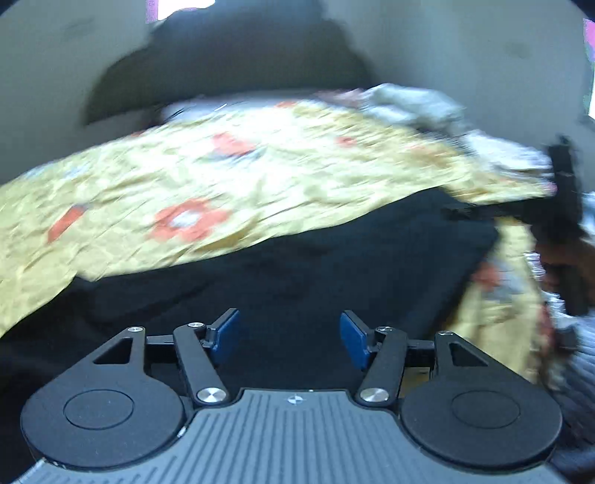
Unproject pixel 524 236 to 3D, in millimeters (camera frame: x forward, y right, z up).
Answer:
(338, 379, 20)

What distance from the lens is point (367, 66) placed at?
182.5cm

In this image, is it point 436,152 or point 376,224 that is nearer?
point 376,224

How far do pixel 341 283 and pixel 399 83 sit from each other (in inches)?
90.04

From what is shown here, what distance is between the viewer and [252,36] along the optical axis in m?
1.221

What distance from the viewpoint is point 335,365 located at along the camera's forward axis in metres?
0.187

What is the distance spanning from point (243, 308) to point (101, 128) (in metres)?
1.399

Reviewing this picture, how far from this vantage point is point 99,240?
277 millimetres

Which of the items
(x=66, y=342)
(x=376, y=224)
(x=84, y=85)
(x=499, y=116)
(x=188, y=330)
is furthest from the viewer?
(x=499, y=116)

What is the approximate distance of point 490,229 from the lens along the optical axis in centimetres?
33.0

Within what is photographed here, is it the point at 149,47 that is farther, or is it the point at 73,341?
the point at 149,47

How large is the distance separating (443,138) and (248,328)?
0.980 metres

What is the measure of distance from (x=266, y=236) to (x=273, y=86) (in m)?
1.548

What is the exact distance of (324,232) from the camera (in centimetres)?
30.3

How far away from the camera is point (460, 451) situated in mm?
35

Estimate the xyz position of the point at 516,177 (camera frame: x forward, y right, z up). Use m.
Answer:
(0.607, 0.662, 0.215)

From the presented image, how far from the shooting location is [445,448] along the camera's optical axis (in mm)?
37

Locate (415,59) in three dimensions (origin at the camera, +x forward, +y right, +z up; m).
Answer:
(1.641, 0.955, 1.488)

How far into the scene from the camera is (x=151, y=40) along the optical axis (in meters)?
0.942

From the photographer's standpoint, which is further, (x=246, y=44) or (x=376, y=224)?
(x=246, y=44)

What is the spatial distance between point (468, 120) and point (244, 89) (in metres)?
1.570

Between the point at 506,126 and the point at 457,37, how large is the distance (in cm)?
72.9

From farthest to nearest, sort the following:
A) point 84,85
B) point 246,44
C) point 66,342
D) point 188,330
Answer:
point 246,44, point 84,85, point 66,342, point 188,330
